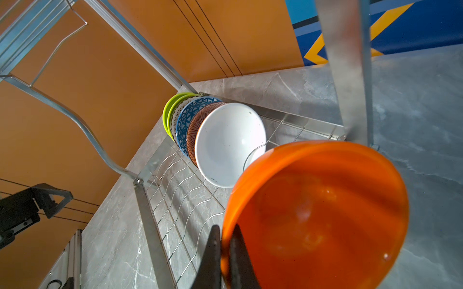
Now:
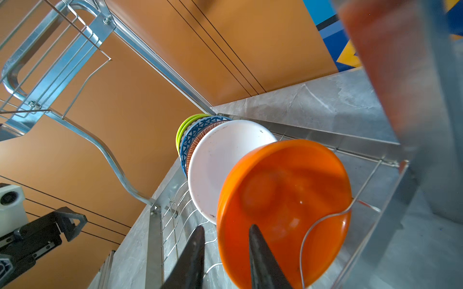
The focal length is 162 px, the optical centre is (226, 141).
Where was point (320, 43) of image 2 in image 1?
[293, 40]
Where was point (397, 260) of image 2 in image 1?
hidden
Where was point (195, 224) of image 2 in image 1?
[182, 196]
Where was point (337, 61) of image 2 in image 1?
[304, 56]
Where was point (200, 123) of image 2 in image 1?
[194, 102]
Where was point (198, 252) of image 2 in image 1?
on the gripper
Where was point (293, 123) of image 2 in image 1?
[268, 106]
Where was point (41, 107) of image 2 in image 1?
[1, 72]
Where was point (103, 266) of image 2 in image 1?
[69, 246]
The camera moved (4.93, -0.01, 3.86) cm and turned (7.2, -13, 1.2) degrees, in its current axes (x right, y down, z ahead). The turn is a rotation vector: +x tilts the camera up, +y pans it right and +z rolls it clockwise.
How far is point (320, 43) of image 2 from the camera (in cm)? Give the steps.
Same point in image 1: (293, 40)
Lens distortion: small, but non-square pixels can throw off triangulation
Depth by eye: about 29.2 cm
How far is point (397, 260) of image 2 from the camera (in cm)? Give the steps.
Same point in image 1: hidden, so can't triangulate
Depth by eye: about 12.6 cm
